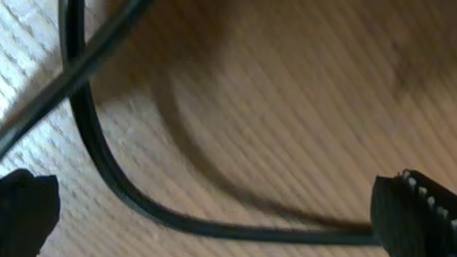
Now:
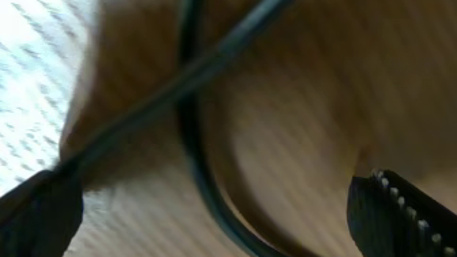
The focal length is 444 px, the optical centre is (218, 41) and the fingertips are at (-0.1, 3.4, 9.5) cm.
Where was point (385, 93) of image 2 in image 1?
[263, 48]
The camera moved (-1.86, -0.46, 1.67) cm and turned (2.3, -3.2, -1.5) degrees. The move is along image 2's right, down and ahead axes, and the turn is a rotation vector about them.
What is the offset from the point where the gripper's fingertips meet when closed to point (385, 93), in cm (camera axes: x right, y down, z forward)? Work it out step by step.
Match in image 1: (263, 48)
Lens distortion: small
Without the rotation = (263, 48) rotated by (-2.3, 3.2, 1.5) degrees = (288, 67)
Shift in x = 288 - 385 = -97 px
Pixels from centre = 288 - 218 = 70 px
Depth = (focal length × move right - pixels from centre × move ahead) / shift = (444 × (-1.86) - 70 × 1.67) / (-97) = (-825.84 - 116.9) / (-97) = -942.74 / (-97) = 9.7 cm
Right of the camera = (x - centre x) × depth / focal length = (385 - 218) × 9.7 / 444 = 3.6 cm
Down from the camera = (y - centre y) × depth / focal length = (93 - 41) × 9.7 / 444 = 1.1 cm
Offset = (right, down, depth) - fingertips = (3.6, 1.1, 9.7) - (-0.1, 3.4, 9.5) = (3.7, -2.3, 0.2) cm
Between the fingers? no
